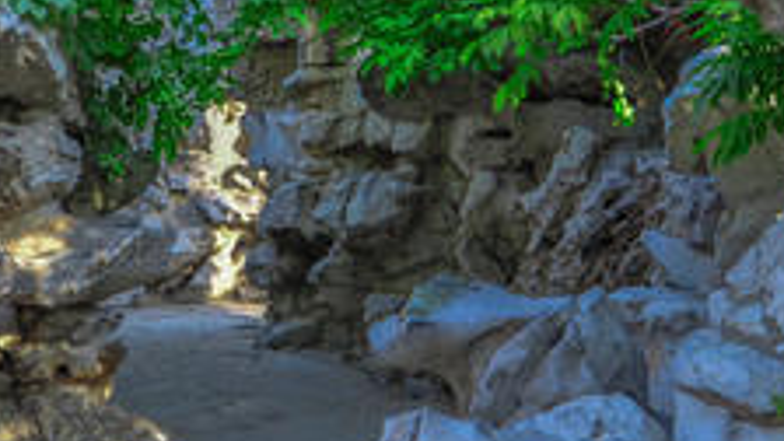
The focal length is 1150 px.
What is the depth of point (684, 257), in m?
5.383
